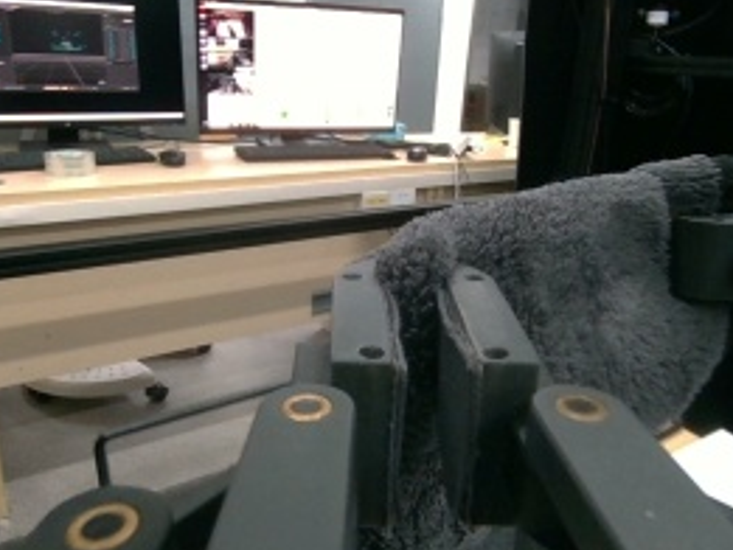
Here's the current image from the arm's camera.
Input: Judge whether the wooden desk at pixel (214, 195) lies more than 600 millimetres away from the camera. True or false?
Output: true
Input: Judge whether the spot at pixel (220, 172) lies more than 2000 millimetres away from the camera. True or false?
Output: false
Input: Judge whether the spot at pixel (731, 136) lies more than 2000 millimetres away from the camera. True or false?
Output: false
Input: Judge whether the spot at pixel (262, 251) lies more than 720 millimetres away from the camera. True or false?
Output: true
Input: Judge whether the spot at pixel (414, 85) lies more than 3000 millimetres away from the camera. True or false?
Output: true
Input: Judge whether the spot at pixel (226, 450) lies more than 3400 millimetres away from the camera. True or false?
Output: false
